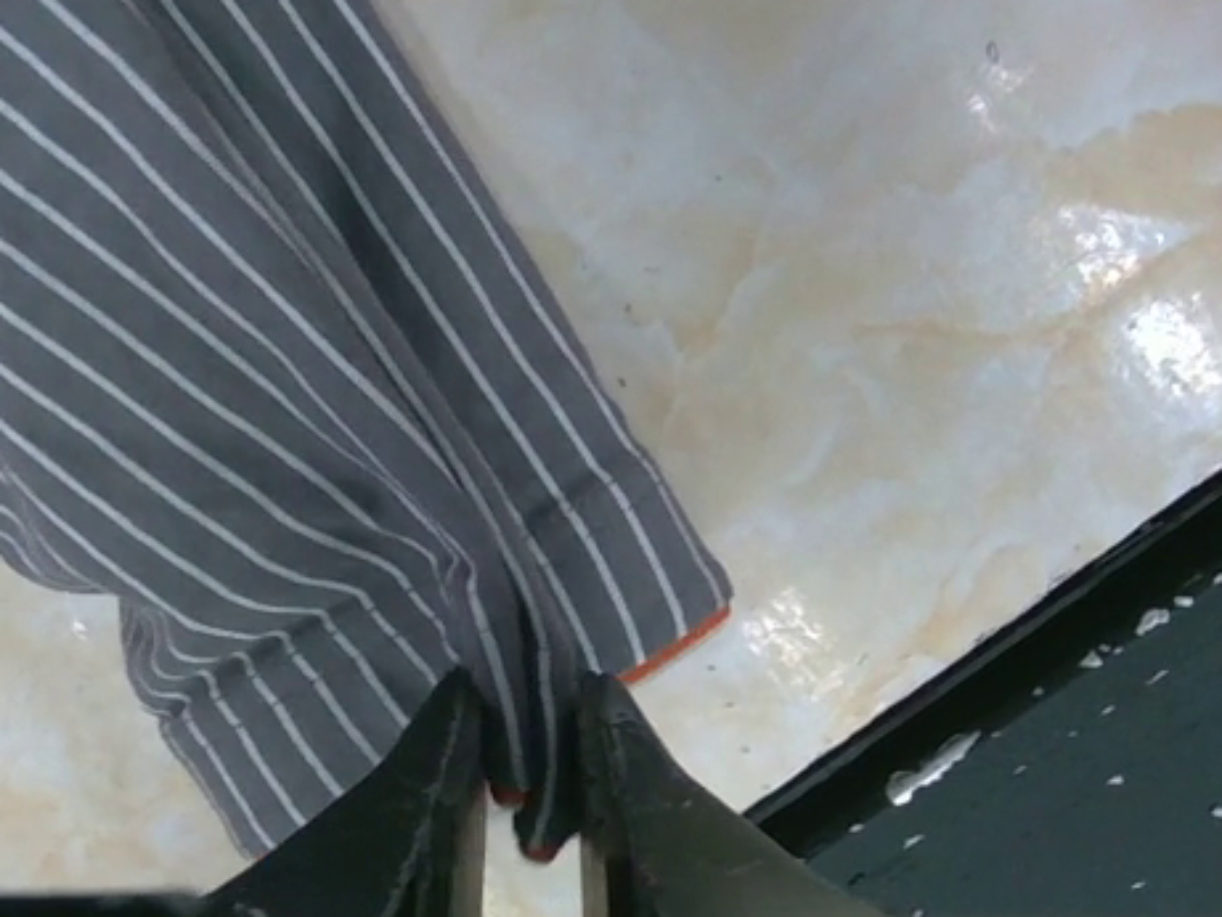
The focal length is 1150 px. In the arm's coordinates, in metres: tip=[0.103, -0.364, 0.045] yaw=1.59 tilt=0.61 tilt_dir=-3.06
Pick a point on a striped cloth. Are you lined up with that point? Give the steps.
Striped cloth: at (72, 168)
Where the gripper would land if lowered vertically: (533, 699)
Gap right in the picture ≈ -0.062 m
Gap up in the picture ≈ 0.067 m
Picture right, in the arm's axes = (cos(yaw), sin(yaw)) = (cos(1.59), sin(1.59)) = (-0.019, 1.000)
Picture up, in the arm's axes = (-sin(yaw), cos(yaw)) = (-1.000, -0.019)
Move = gap right * picture right + gap up * picture up = -0.062 * (-0.019, 1.000) + 0.067 * (-1.000, -0.019) = (-0.066, -0.063) m
Target = tip + move = (0.103, -0.364) + (-0.066, -0.063) = (0.037, -0.427) m
Length of the move = sqrt((-0.066)^2 + (-0.063)^2) = 0.091 m
Lined up (within 0.02 m)? 0.091 >= 0.02, so no
